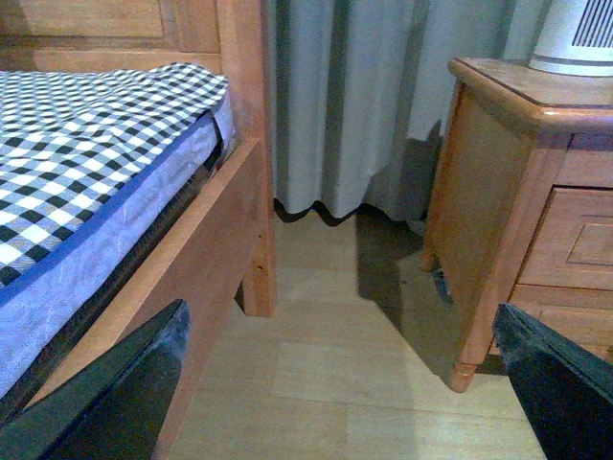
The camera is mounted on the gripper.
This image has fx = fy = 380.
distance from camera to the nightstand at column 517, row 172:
18.0 inches.
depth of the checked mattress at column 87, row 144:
11.3 inches.
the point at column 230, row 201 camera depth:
17.9 inches.
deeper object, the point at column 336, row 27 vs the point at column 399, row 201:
The point at column 399, row 201.
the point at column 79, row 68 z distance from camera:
23.1 inches.
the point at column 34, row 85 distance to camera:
18.5 inches.
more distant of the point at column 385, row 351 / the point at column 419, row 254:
The point at column 419, row 254.
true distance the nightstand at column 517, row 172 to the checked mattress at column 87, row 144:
17.8 inches.
